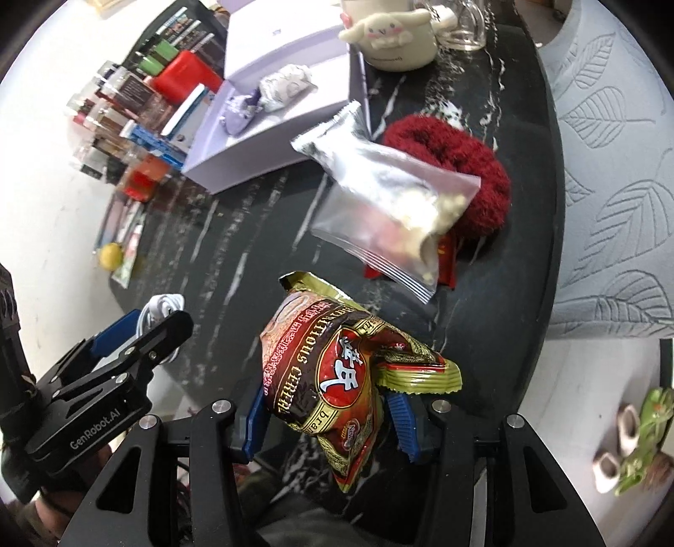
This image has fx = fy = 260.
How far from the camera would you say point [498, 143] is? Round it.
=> around 17 cm
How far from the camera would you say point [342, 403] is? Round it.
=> around 8 cm
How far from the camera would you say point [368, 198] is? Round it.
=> around 15 cm
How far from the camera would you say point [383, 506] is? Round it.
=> around 15 cm
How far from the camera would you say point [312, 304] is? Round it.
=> around 10 cm
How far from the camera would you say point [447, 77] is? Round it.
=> around 20 cm
